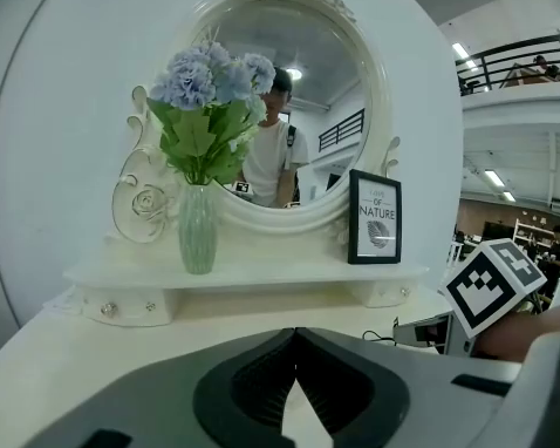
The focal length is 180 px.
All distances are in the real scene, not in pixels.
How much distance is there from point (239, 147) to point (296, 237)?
21.9cm

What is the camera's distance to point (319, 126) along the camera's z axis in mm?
4758

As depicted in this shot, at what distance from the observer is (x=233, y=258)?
0.354 m

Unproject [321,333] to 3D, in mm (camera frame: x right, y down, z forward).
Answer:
(24, 63, 88)

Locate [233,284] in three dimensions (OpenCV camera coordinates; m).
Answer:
(-0.069, 0.087, 0.245)

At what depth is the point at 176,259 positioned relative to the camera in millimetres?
294

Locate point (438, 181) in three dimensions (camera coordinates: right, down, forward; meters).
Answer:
(0.597, -0.180, 0.528)

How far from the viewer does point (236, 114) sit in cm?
18.9

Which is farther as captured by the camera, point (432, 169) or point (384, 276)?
point (432, 169)

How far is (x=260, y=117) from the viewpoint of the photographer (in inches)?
9.22

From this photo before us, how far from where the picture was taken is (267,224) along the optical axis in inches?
13.92

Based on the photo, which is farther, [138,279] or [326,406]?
[138,279]

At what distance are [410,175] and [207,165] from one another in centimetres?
54.1

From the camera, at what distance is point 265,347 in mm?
75

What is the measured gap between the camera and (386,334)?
0.246 metres

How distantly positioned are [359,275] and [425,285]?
61.6 cm

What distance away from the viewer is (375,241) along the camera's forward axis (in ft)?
1.198

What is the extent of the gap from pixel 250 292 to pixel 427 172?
0.667 m

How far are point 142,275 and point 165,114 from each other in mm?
217

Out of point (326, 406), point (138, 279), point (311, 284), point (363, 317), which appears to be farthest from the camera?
point (311, 284)

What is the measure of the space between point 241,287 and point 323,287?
0.200 m

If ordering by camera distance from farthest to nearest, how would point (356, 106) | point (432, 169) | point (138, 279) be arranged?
1. point (356, 106)
2. point (432, 169)
3. point (138, 279)

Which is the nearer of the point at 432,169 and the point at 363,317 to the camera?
the point at 363,317
